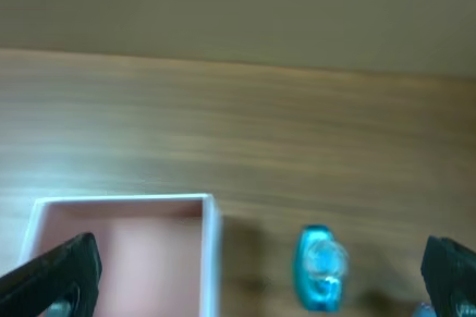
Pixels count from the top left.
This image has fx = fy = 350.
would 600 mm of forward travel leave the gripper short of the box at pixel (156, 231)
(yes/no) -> No
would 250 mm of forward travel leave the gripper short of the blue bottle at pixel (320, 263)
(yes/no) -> No
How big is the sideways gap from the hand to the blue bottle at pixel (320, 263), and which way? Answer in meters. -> Best guess: 0.041 m to the right.
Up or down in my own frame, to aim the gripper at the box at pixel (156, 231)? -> It's down in the gripper's frame.
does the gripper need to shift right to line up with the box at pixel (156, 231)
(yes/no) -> No
